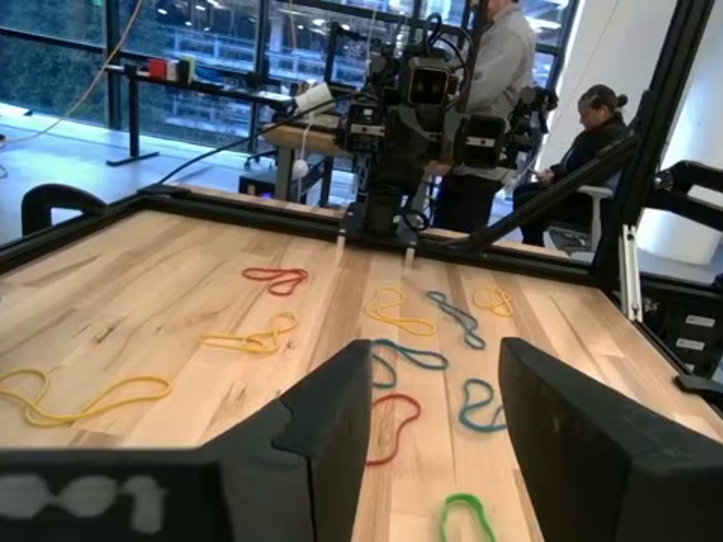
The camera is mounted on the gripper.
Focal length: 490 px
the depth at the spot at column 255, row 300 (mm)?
541 millimetres, roughly.
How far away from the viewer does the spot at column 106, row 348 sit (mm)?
418 millimetres, roughly.
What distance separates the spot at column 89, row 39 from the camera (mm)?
The camera is 4221 millimetres from the spot at column 89, row 39.
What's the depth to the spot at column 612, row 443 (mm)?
It's roughly 60 millimetres from the lens.
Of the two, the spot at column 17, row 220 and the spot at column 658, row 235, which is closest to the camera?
That's the spot at column 17, row 220.
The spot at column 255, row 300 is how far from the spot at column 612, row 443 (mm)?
Close to 503 millimetres.
